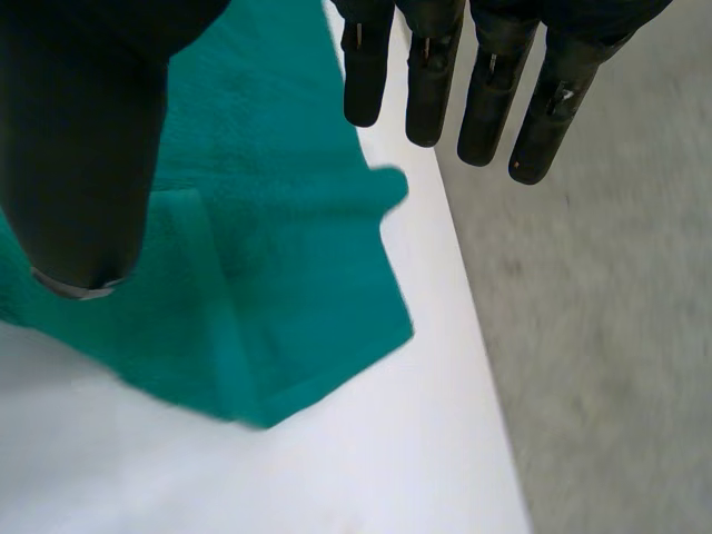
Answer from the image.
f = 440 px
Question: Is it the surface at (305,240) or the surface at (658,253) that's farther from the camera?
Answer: The surface at (658,253)

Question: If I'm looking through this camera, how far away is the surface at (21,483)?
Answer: 18.7 cm

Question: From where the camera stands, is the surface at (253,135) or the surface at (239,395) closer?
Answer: The surface at (239,395)

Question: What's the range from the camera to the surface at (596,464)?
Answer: 57.5 cm

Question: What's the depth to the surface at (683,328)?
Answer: 52.2 cm

